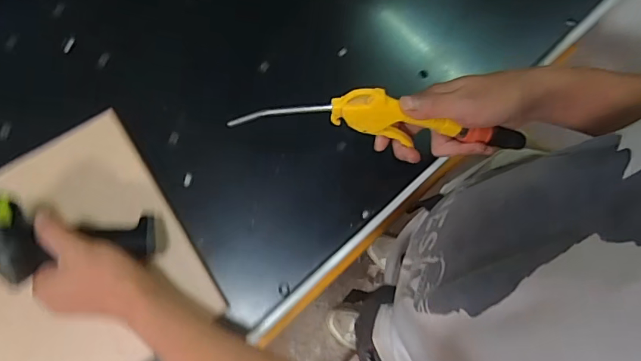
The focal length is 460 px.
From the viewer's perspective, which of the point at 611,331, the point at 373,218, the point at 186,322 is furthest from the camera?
the point at 373,218

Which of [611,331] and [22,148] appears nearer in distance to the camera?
[611,331]

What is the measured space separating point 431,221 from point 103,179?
0.366 meters

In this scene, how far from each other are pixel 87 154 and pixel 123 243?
13.0cm

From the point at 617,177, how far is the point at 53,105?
2.195 ft

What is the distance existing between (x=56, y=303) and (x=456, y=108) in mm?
403

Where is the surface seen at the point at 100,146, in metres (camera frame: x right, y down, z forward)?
(-0.248, -0.038, 0.519)

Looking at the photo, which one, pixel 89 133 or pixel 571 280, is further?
pixel 89 133

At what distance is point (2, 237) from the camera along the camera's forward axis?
0.412m

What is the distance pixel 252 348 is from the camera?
1.324ft

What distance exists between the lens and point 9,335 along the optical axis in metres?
0.478

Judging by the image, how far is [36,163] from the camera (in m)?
0.506

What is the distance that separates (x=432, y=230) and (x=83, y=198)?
381 mm

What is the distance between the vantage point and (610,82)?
431mm

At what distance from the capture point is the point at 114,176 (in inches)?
20.25

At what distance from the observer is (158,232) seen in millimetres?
502

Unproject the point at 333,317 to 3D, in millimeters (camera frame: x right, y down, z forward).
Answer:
(39, 413, 1385)

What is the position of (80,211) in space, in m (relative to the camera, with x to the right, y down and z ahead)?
(-0.261, 0.033, 0.500)

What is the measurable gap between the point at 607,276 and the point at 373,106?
23.7 cm

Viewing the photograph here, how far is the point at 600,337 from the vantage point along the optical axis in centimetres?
22.8

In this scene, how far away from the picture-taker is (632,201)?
267 millimetres

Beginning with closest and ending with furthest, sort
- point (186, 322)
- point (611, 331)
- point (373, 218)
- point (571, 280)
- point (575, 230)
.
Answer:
point (611, 331), point (571, 280), point (575, 230), point (186, 322), point (373, 218)

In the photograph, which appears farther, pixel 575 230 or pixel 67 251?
pixel 67 251
